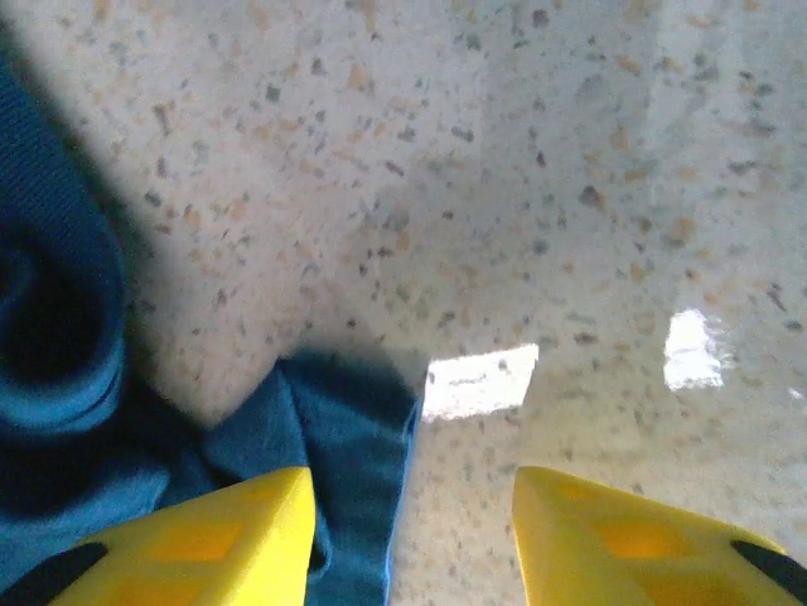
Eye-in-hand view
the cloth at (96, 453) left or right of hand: left
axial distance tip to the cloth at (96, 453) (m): 0.01
